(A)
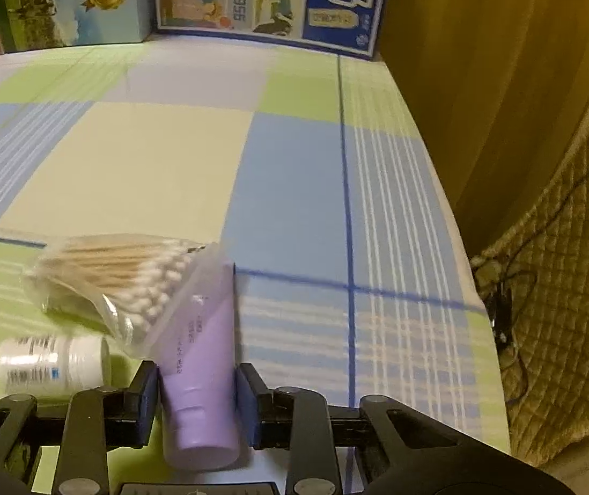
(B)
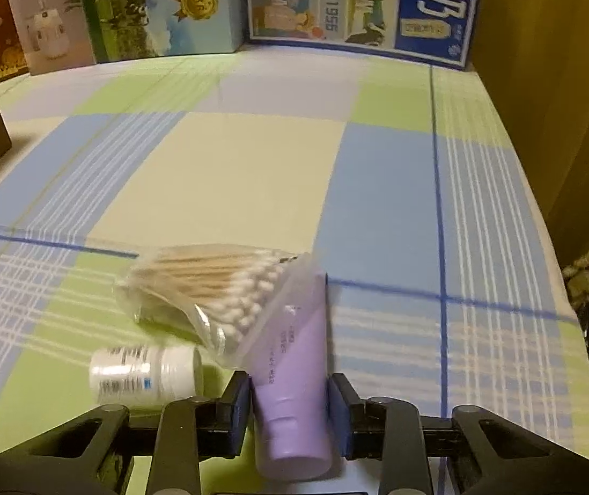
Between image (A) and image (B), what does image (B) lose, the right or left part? right
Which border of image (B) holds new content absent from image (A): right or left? left
